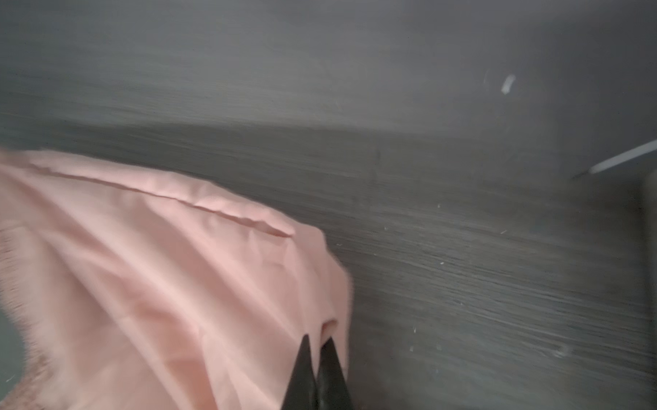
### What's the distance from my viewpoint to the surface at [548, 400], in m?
0.186

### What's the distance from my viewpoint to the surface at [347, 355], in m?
0.211

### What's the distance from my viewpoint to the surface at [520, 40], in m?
0.227

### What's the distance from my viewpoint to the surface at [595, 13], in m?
0.221

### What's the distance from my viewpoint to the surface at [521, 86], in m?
0.221

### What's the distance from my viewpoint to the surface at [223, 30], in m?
0.279

